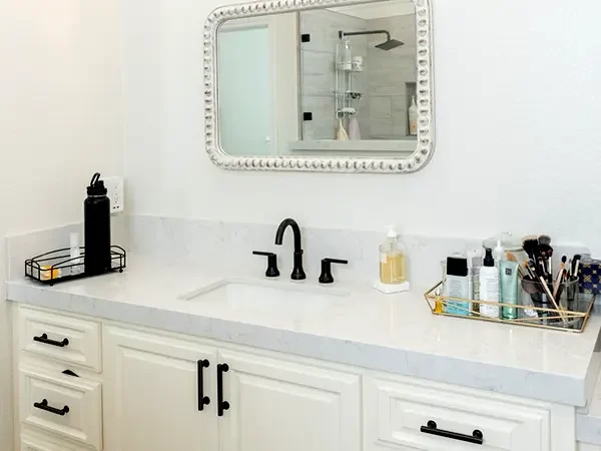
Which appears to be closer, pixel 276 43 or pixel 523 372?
pixel 523 372

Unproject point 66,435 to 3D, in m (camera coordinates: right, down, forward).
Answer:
(-0.70, 0.62, 2.00)

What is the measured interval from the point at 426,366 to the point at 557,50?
90 centimetres

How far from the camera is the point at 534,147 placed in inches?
69.8

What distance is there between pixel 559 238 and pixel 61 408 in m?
1.50

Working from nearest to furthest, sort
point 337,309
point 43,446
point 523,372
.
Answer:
point 523,372, point 337,309, point 43,446

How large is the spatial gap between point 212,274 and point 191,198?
313 mm

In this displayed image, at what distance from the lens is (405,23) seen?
75.0 inches

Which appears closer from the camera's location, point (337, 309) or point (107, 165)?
point (337, 309)

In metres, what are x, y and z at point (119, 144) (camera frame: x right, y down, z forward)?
(-0.66, -0.29, 2.45)

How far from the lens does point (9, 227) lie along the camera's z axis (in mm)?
2062

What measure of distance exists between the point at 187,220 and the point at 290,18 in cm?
77

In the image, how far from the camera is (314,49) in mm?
2055

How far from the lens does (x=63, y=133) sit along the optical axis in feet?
7.32

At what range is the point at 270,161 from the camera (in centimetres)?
215

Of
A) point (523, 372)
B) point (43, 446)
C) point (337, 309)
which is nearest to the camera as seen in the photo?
point (523, 372)

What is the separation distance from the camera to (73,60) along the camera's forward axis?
7.40 feet

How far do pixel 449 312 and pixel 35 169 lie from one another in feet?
4.44

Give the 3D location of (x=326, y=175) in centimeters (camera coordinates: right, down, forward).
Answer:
(8, -15, 209)

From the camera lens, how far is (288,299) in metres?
2.04

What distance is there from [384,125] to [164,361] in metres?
0.90

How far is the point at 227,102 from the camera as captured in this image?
2.24 meters

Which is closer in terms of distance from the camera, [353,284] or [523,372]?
[523,372]
